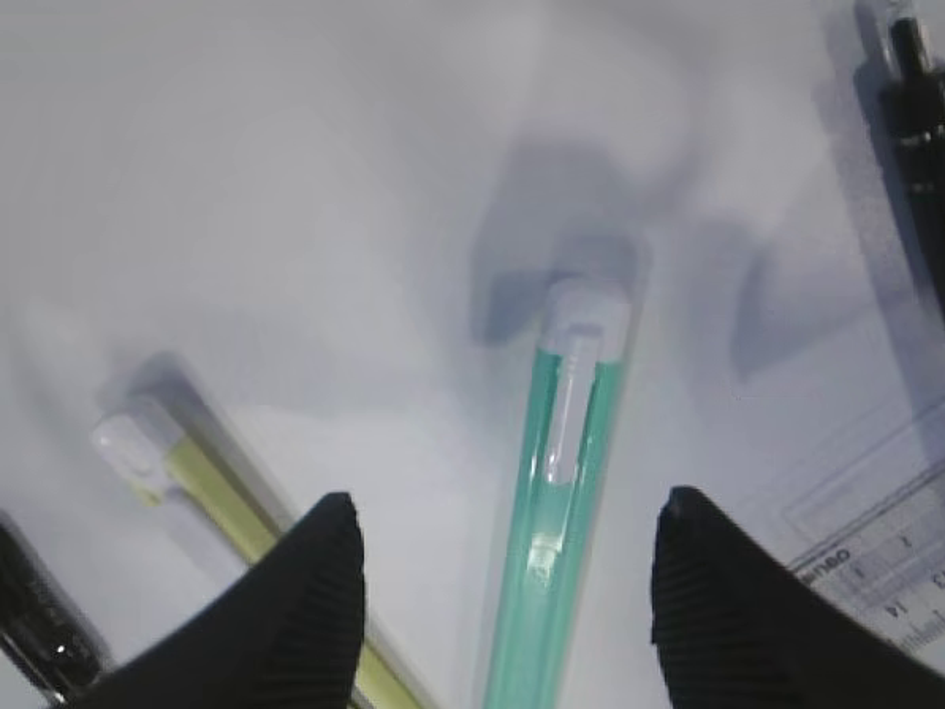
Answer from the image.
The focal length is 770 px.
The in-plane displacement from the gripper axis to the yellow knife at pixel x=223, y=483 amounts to 5.8 centimeters left and 2.1 centimeters down.
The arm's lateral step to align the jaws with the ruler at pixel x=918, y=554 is 7.7 centimeters right.
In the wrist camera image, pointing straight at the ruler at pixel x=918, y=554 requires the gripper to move down.
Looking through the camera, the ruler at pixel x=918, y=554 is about 14.4 centimeters away.
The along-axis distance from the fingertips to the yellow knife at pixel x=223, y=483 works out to 4.1 centimeters.
